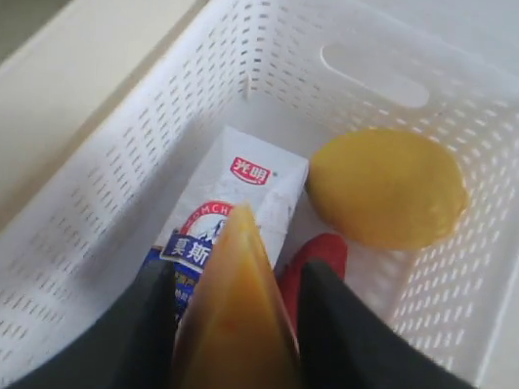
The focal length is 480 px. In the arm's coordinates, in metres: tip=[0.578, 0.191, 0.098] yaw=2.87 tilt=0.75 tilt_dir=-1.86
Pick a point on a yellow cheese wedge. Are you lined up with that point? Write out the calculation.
Yellow cheese wedge: at (235, 368)
Going straight down, the gripper lands at: (240, 297)
Gap right in the image ≈ -0.002 m
Gap up in the image ≈ -0.016 m
Image right, in the arm's axes = (cos(yaw), sin(yaw)) = (cos(2.87), sin(2.87)) = (-0.963, 0.268)
Image up, in the arm's axes = (-sin(yaw), cos(yaw)) = (-0.268, -0.963)
Move = gap right × image right + gap up × image up = -0.002 × (-0.963, 0.268) + (-0.016) × (-0.268, -0.963) = (0.006, 0.015) m
Goal = tip + move = (0.578, 0.191) + (0.006, 0.015) = (0.584, 0.206) m
Length of the move = √(0.006² + 0.015²) = 0.016 m
Lined up (within 0.02 m)? 0.016 < 0.02, so yes
